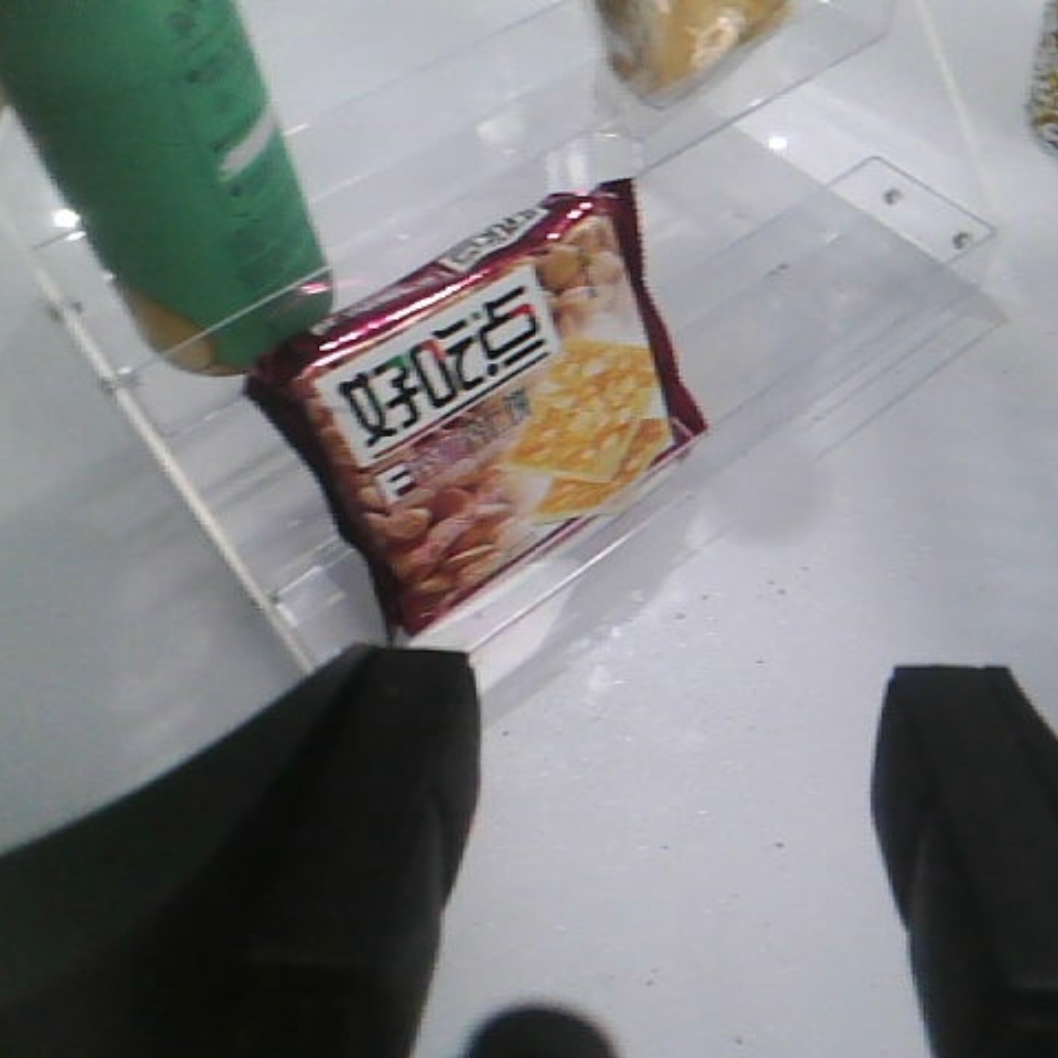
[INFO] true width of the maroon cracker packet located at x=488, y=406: 136mm.
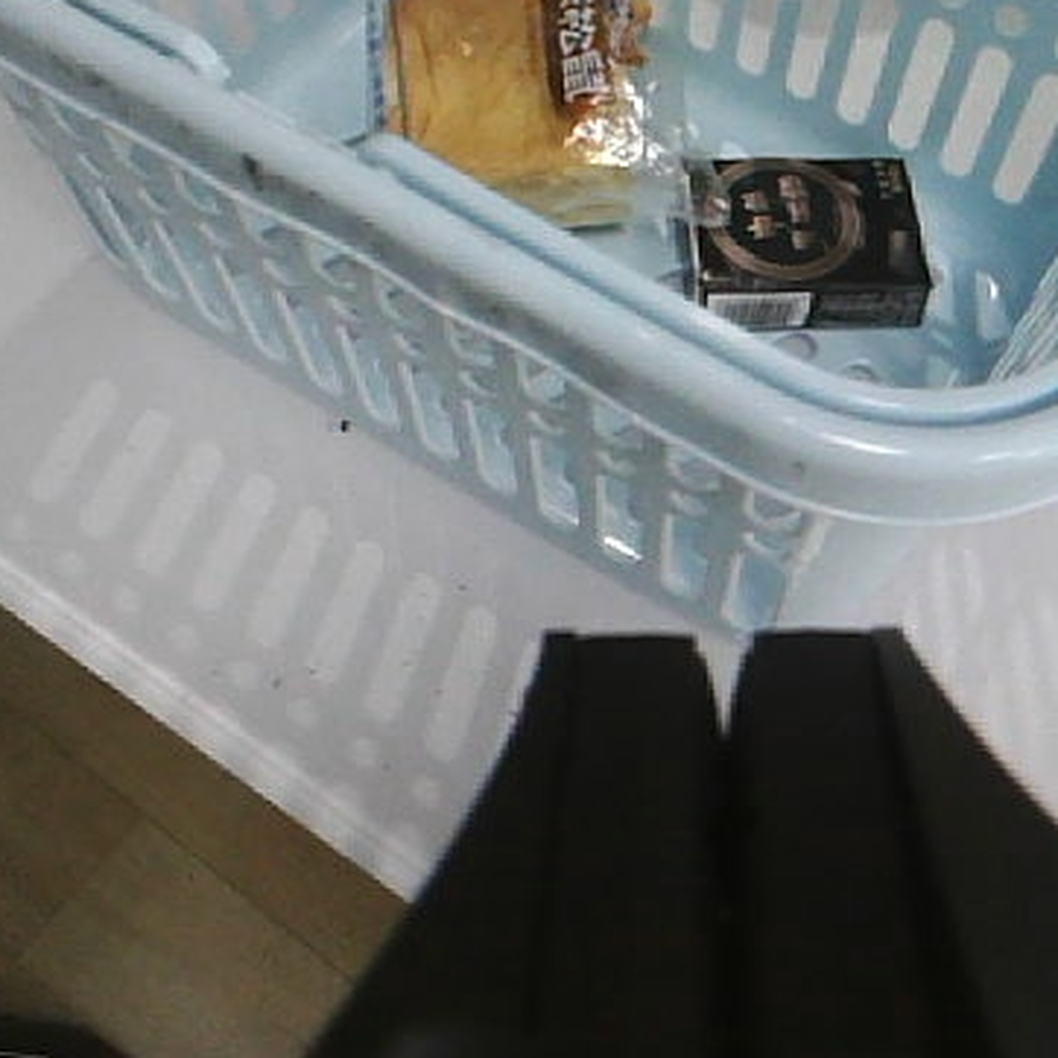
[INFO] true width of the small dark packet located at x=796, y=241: 71mm.
